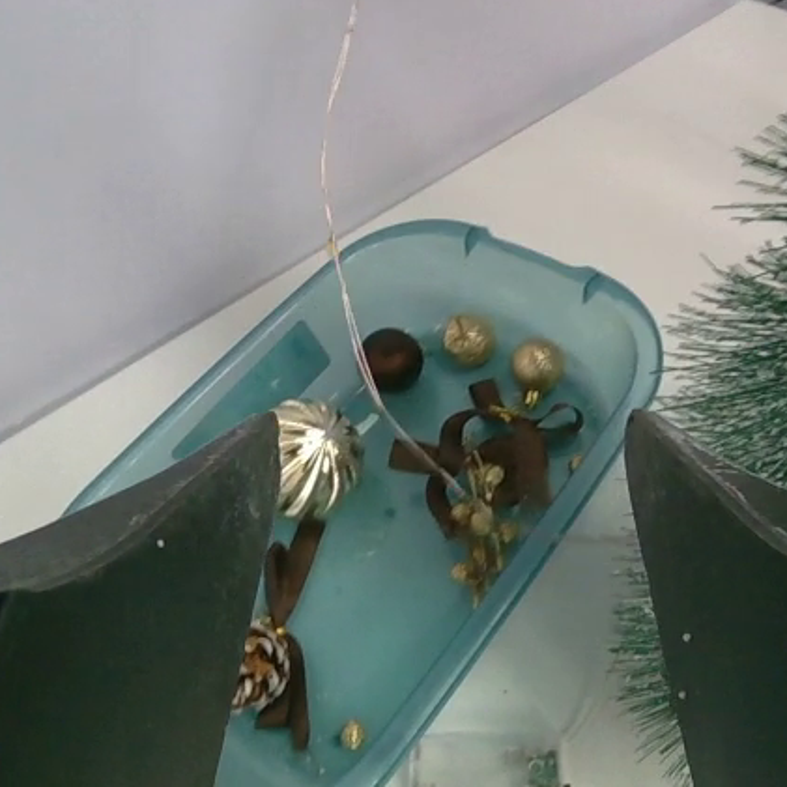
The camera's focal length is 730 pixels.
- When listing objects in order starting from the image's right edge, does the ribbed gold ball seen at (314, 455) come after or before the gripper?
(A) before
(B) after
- B
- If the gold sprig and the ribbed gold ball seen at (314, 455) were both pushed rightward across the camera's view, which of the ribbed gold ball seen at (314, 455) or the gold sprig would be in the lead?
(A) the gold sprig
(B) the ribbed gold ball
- A
